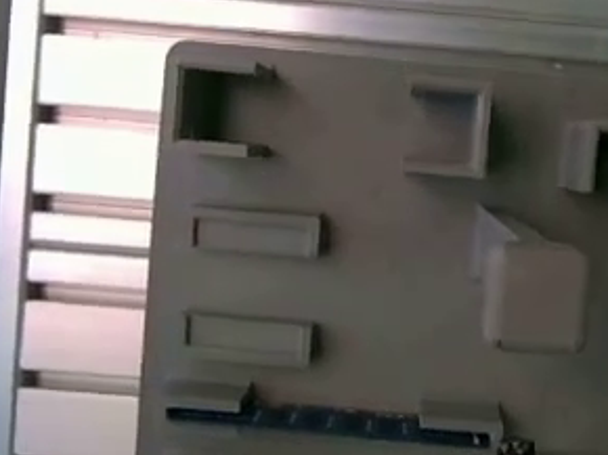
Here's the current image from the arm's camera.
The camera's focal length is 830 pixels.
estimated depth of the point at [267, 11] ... 367 mm
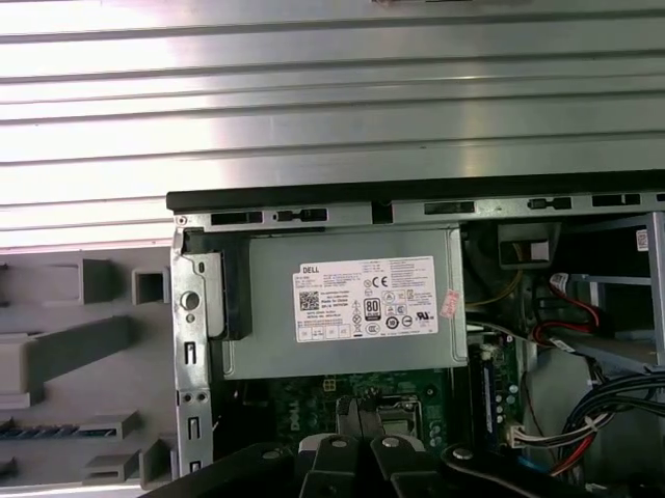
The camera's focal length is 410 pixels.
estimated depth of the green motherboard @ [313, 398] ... 361 mm
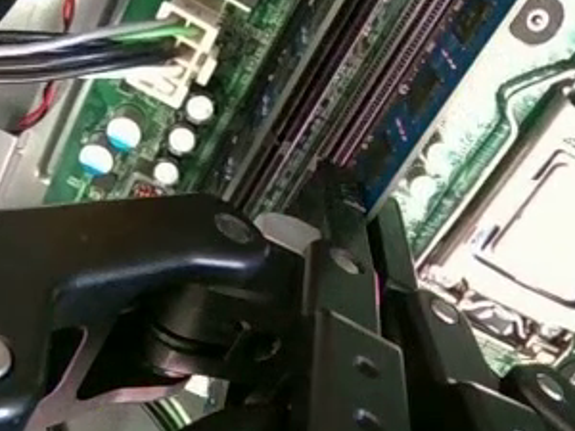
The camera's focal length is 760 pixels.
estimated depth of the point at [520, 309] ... 199 mm
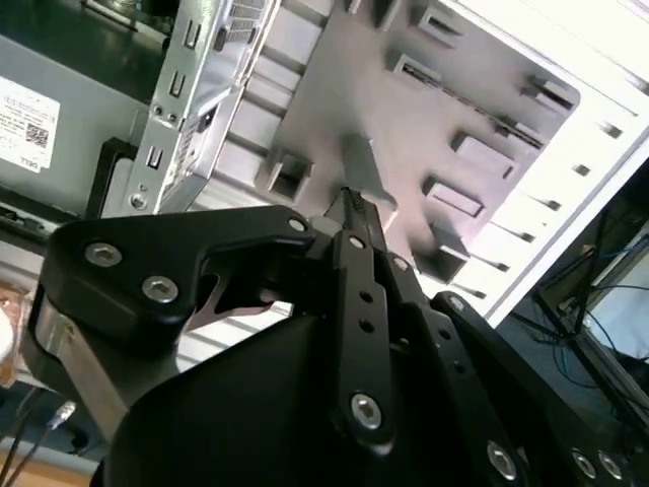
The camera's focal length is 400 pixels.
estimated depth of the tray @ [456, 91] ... 331 mm
